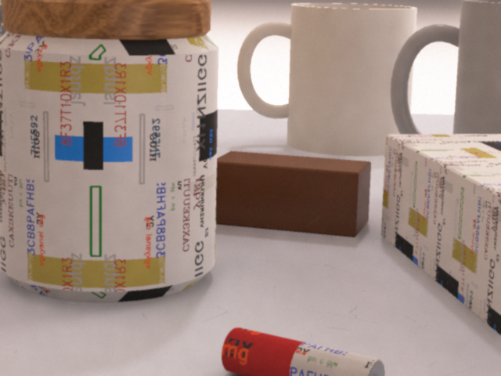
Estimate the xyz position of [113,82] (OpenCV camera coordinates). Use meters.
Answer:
(-0.049, -0.038, 0.399)

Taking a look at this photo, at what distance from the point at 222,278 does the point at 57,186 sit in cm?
8.6

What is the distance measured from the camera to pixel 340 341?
38.5 cm

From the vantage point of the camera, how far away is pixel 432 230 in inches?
18.16

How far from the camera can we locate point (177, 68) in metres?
0.408

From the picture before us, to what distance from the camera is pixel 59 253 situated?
0.413m

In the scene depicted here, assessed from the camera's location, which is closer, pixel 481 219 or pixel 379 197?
pixel 481 219

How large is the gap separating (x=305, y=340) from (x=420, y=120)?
56.2 centimetres

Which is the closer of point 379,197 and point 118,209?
point 118,209

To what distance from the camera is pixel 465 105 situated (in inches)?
23.37

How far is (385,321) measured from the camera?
1.337 ft

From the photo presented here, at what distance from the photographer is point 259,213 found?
1.770 ft

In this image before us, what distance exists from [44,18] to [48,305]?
0.106 metres

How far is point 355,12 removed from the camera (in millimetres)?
728

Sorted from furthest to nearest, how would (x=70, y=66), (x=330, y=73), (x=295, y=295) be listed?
(x=330, y=73) → (x=295, y=295) → (x=70, y=66)

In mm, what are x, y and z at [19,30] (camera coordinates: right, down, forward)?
(-85, -58, 410)

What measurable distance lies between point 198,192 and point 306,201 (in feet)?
0.373
